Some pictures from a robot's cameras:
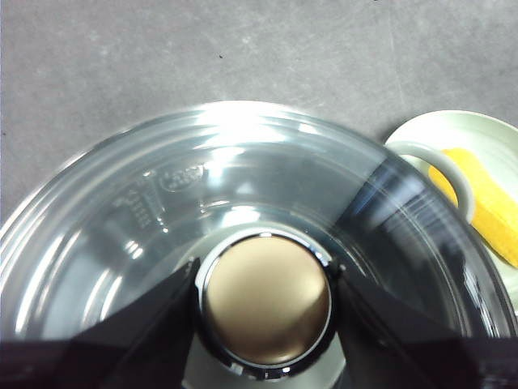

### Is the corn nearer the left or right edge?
right

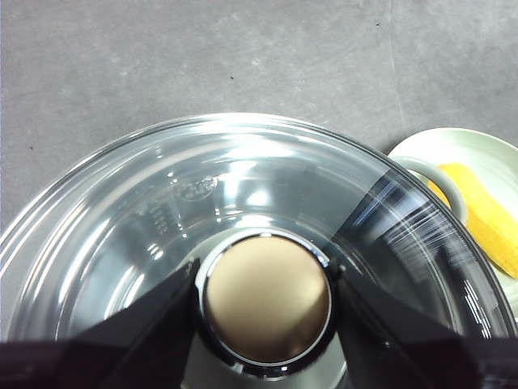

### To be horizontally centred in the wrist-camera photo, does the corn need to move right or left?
left

